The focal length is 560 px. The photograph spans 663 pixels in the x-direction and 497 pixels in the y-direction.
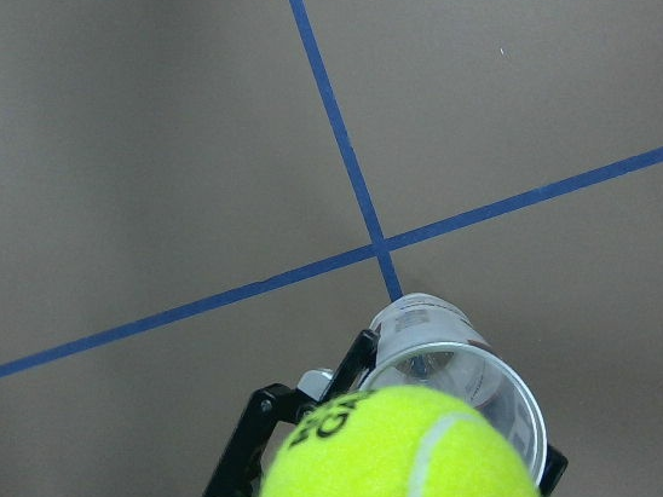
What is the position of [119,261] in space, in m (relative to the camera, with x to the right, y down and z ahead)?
(-0.177, 0.011, 0.471)

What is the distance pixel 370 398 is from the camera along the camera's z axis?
16.3 centimetres

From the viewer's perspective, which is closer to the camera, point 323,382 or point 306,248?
point 323,382

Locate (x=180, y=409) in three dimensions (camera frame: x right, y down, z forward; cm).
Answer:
(-12.2, 13.1, 46.3)

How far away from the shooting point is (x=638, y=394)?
0.396 meters

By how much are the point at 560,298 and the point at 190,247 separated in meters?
0.290

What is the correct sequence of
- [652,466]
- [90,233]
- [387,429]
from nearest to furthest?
[387,429] < [652,466] < [90,233]

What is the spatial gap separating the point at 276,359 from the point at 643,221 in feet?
0.959

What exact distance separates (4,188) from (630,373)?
1.730 ft

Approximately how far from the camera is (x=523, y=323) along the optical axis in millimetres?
410

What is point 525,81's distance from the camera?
16.02 inches

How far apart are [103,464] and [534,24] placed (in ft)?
1.612

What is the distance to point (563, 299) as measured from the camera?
0.404m

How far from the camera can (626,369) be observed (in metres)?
0.397

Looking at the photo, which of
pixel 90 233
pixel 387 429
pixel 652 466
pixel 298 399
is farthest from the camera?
pixel 90 233

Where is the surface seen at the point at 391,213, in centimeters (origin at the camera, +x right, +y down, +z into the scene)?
(4.6, -2.7, 42.8)

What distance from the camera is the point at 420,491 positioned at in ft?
0.431

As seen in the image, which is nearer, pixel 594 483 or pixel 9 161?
pixel 594 483

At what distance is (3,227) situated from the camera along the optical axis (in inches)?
19.35

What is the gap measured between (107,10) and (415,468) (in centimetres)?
46.9

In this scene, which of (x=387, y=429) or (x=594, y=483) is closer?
(x=387, y=429)

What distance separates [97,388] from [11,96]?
0.264m

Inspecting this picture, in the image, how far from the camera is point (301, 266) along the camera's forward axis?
17.39 inches
